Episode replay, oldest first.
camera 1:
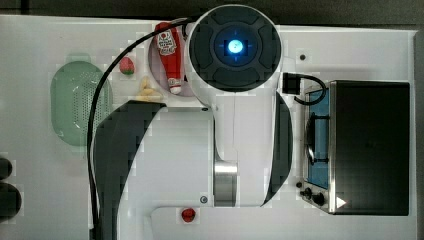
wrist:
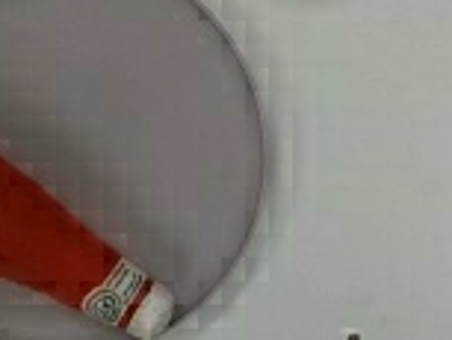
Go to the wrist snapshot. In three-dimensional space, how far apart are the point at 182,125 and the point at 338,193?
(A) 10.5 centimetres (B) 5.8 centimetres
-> A
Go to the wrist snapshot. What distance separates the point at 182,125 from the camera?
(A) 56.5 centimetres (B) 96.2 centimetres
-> A
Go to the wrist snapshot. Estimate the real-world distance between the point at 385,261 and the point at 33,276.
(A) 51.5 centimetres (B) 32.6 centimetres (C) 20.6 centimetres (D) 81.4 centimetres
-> C
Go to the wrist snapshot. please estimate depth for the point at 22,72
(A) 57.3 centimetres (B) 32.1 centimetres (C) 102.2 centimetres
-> A
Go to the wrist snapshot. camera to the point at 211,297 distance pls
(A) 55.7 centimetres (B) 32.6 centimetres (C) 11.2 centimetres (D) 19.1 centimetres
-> A
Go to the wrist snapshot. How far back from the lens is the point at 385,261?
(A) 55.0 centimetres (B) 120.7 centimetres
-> A
